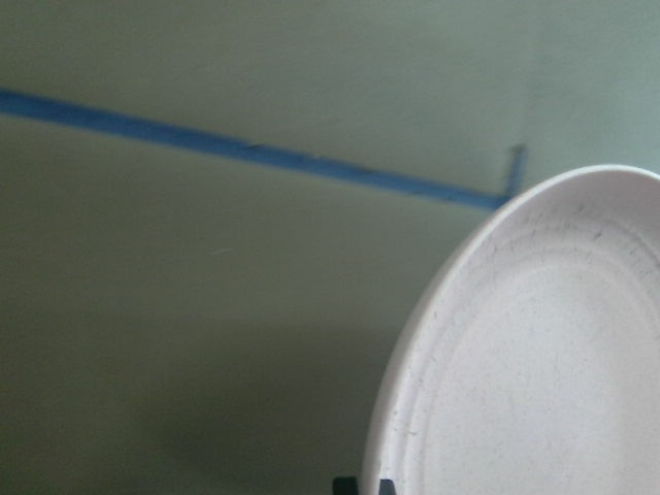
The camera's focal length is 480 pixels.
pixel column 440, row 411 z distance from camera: 18 centimeters
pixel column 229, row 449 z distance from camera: 23 centimeters
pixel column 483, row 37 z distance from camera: 29 centimeters
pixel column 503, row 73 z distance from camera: 30 centimeters
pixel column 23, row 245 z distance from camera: 20 centimeters
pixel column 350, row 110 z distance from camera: 26 centimeters
